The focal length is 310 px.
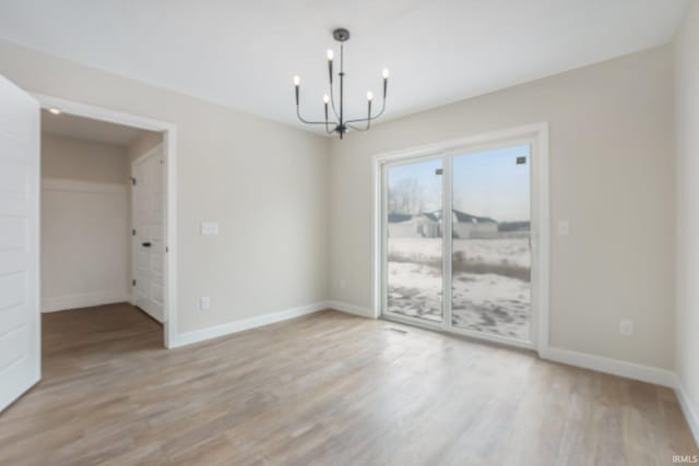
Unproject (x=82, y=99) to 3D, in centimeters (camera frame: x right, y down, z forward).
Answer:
(-232, -116, 266)

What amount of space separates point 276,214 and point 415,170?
1935 millimetres

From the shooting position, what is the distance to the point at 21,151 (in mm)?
2217

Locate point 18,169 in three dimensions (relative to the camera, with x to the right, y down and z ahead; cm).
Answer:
(-236, -45, 218)

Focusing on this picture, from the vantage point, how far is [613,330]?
8.41 ft

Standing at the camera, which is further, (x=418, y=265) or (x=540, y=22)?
(x=418, y=265)

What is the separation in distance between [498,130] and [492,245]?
3.93 ft

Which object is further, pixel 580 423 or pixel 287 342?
pixel 287 342

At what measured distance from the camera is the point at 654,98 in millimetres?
2396

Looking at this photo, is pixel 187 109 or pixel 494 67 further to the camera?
pixel 187 109

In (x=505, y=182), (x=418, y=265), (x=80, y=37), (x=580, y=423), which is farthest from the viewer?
(x=418, y=265)

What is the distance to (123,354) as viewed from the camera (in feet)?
9.82

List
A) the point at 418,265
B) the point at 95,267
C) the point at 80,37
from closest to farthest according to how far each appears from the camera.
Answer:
the point at 80,37
the point at 418,265
the point at 95,267

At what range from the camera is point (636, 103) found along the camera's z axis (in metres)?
2.47

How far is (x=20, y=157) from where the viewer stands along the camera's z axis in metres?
2.21

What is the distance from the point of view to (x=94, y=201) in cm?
498

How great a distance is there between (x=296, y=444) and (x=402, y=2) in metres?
2.75

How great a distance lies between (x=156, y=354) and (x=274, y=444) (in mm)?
1946

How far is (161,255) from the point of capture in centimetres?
407

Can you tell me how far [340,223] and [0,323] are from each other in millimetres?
3485

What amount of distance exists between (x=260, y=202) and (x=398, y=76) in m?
2.21

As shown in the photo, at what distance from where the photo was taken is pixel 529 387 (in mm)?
2334

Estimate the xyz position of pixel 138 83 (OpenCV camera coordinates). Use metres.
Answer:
(-2.05, -1.45, 2.97)
